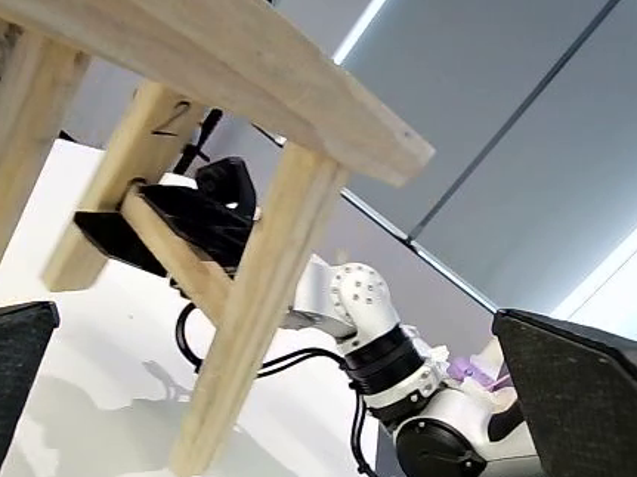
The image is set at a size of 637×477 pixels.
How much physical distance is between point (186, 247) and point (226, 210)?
0.056 metres

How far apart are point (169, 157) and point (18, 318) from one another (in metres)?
0.257

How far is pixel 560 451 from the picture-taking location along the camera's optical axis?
75mm

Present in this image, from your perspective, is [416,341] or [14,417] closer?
[14,417]

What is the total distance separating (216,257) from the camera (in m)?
0.274

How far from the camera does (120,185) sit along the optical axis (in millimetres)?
305

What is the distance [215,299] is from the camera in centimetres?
26.1

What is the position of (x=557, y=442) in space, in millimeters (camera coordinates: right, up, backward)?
(40, -34, -76)

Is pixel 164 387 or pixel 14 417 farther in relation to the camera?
pixel 164 387

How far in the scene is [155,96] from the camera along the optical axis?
297 millimetres

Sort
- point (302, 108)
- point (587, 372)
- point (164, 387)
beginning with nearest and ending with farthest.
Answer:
point (587, 372), point (302, 108), point (164, 387)

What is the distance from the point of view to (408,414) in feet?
1.207

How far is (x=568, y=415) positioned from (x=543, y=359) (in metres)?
0.011

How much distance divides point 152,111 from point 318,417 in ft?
1.294

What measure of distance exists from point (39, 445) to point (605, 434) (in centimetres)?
30.0

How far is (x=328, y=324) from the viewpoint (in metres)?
0.358

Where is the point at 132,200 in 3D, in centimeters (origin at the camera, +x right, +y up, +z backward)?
(-12.7, 2.6, -30.1)

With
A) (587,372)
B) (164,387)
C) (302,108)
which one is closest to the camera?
(587,372)

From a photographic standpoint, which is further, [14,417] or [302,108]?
[302,108]

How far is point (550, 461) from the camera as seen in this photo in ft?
0.255

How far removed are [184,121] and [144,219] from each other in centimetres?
7.5

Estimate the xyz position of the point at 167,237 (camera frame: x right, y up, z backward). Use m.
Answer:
(-0.096, 0.001, -0.280)

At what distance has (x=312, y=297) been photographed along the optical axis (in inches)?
13.54
